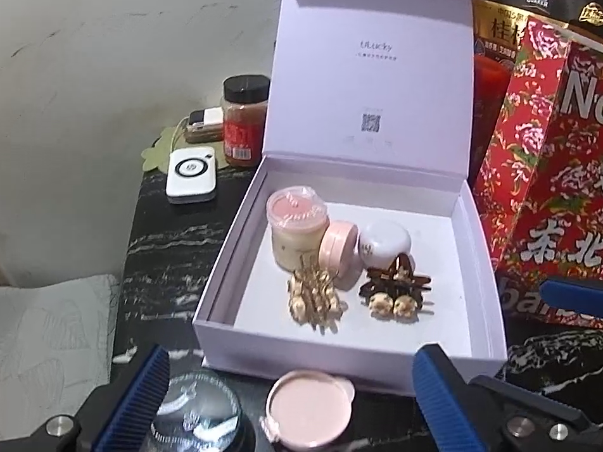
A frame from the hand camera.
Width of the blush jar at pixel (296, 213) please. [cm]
5.0 centimetres
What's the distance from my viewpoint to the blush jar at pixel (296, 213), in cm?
33.5 centimetres
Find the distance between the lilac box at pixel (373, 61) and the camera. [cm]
38.3 centimetres
